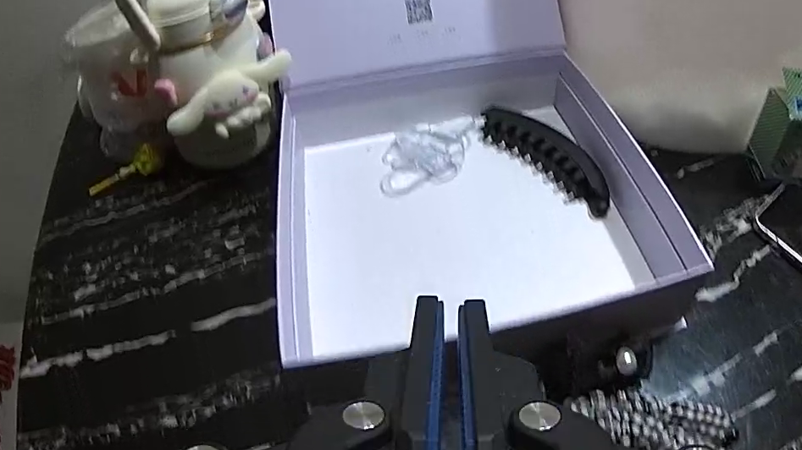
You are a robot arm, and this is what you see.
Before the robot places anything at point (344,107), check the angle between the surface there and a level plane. approximately 87 degrees
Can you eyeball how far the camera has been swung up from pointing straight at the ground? approximately 41 degrees
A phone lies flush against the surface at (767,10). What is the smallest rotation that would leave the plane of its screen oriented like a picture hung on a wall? approximately 2 degrees
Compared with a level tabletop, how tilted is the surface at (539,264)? approximately 1 degree
